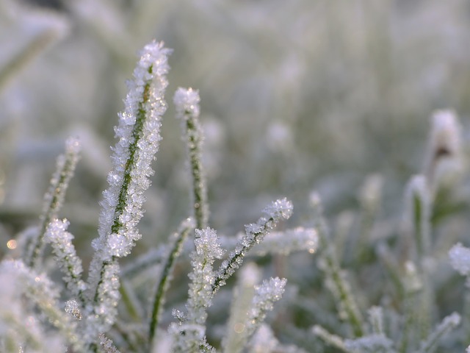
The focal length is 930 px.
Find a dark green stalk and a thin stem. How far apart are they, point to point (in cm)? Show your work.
Dark green stalk: at (166, 277), depth ≈ 16.2 cm
Thin stem: at (55, 198), depth ≈ 17.0 cm
Offset across the image ≈ 2.5 cm
Depth offset = 17.0 - 16.2 = 0.8 cm
Distance = √(offset across the image² + depth offset²) = √(2.5² + 0.8²) = 2.6 cm
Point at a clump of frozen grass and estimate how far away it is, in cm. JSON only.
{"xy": [128, 181], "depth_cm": 15.3}
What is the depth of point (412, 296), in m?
0.187
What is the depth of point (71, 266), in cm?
15.5
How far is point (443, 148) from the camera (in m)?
0.225
